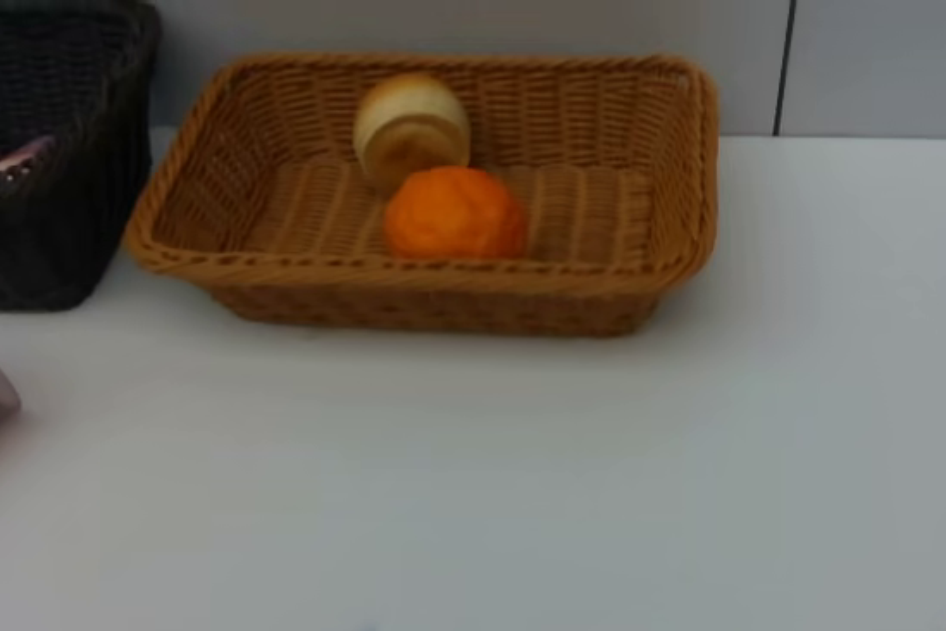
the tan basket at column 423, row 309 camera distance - 53.9 centimeters
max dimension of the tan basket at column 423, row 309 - 29.3 centimeters
